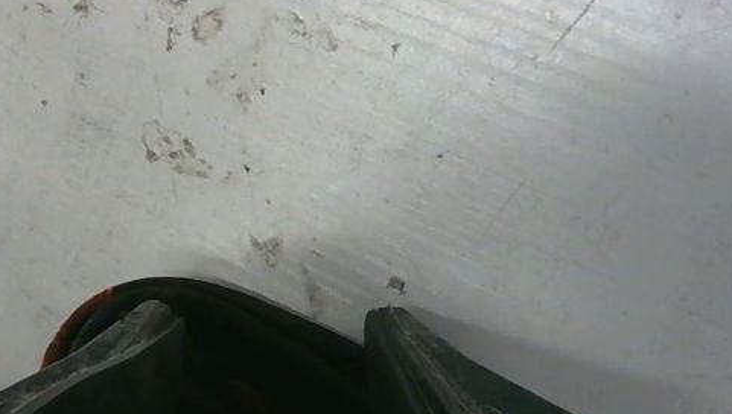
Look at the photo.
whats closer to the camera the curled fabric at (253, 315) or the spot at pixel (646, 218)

The spot at pixel (646, 218) is in front.

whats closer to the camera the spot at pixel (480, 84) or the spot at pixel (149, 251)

The spot at pixel (480, 84) is in front.

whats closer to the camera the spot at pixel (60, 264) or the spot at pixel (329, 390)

The spot at pixel (329, 390) is in front.

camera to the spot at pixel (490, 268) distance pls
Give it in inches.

Roughly 5.7 in from the viewpoint.

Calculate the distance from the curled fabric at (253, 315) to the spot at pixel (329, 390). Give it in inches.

Looks like 1.0 in.

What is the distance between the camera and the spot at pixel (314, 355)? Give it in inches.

6.1 in or so.

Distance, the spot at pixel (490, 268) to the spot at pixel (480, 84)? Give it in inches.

About 1.5 in.

